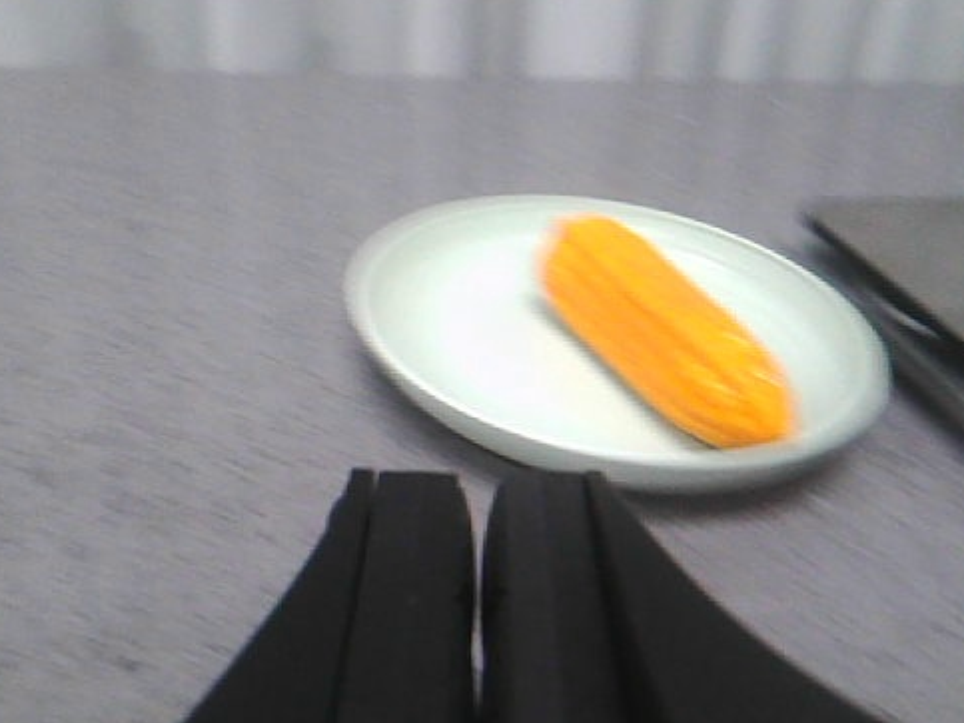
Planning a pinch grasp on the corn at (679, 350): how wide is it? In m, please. Around 0.043 meters
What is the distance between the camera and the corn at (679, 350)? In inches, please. Around 13.3 inches
